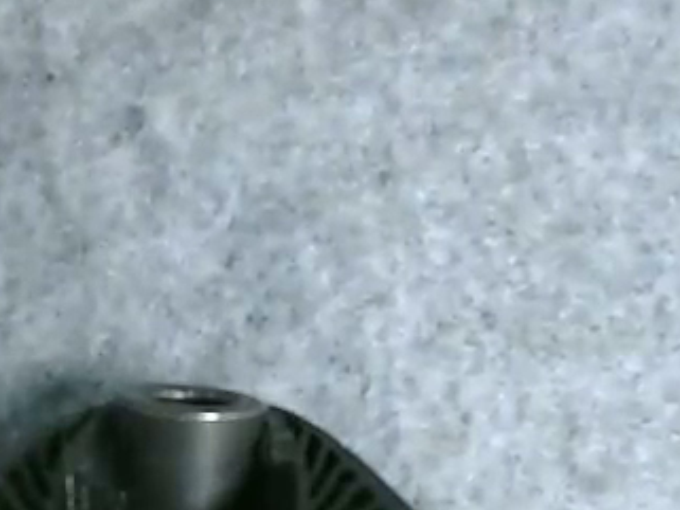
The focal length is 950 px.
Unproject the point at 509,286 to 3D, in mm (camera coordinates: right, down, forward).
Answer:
(26, 5, 150)

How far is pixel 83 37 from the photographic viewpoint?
0.503 feet

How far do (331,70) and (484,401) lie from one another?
0.188ft

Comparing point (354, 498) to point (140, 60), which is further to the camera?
point (140, 60)

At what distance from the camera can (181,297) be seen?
0.471ft

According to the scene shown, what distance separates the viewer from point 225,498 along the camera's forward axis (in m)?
0.111

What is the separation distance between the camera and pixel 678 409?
0.149 metres

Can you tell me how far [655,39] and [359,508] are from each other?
0.099m

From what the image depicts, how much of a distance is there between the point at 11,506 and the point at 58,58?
8.0 cm

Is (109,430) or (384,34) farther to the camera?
(384,34)

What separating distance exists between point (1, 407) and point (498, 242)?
8.0 centimetres

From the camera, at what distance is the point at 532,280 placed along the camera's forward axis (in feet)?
0.496

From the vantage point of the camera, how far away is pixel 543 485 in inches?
5.66

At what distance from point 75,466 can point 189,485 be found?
0.044 feet

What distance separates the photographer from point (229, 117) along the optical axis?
0.152 meters

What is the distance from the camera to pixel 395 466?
14.2cm

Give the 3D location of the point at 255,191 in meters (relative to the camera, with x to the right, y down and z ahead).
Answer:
(-0.013, -0.010, 0.149)

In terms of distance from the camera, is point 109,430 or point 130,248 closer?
point 109,430

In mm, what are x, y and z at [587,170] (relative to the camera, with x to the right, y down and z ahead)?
(39, -13, 156)

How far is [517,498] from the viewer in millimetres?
143

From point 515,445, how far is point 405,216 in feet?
0.125
